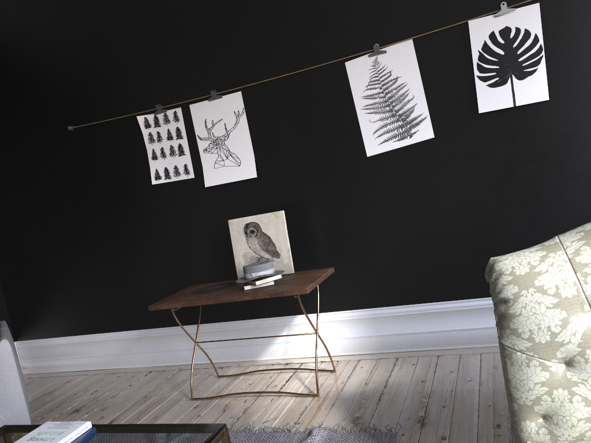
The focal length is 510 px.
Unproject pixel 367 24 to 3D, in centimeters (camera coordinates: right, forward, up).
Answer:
(48, 340, 138)

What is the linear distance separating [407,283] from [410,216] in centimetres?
47

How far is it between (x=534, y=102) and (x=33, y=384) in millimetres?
4653

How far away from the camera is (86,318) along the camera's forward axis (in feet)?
15.4

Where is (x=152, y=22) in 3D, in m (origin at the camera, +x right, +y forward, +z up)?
(-1.11, 3.96, 1.62)

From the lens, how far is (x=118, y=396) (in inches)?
153

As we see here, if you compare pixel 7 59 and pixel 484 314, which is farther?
pixel 7 59

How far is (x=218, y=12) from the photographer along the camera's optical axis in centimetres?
375

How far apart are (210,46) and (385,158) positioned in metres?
1.56

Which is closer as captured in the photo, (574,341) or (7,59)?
(574,341)

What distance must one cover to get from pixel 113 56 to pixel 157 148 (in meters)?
0.83

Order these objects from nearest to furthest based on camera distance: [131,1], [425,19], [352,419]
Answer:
[352,419] < [425,19] < [131,1]

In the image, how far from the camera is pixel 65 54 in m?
4.29

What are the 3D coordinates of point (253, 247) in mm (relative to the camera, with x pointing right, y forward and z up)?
(-300, 3625, -109)

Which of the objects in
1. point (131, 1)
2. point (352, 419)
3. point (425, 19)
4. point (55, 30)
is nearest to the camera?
point (352, 419)

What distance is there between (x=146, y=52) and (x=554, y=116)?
2.97m

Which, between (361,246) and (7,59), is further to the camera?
(7,59)

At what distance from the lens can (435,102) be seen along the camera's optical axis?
333cm

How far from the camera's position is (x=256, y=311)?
4052 mm

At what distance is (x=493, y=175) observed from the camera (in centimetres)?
328

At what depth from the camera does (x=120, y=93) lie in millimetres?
4162

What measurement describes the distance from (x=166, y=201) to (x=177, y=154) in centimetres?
39

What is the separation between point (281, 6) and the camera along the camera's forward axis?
3581 millimetres
